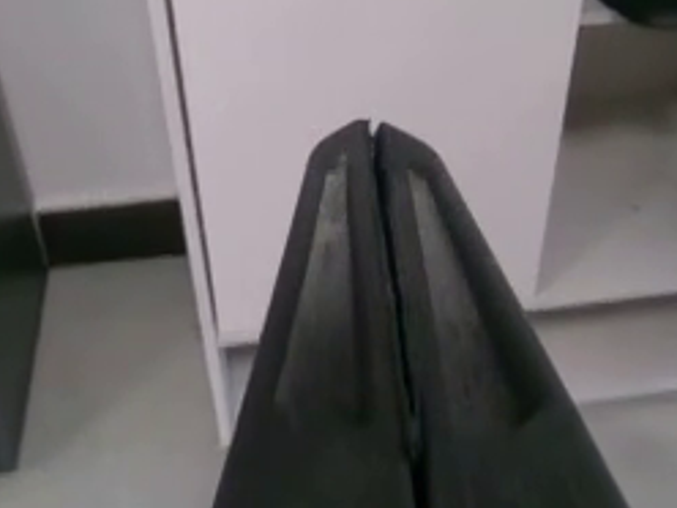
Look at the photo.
The surface at 219,375 sits 57.5 cm from the camera.
Comparing how far the surface at 195,12 and the surface at 94,244 are from the camera, the farther is the surface at 94,244.
From the lens, the surface at 596,50 is about 71.7 cm away.
The distance between the camera and the surface at 124,293 comes out to 75.5 cm.
From the viewpoint of this photo, the surface at 148,375 is 68.8 cm away.
The distance from the camera to the surface at 672,148 is 69.0 cm.
In the real scene, the surface at 195,12 and the surface at 219,375 are separated by 25.5 cm, point to point.
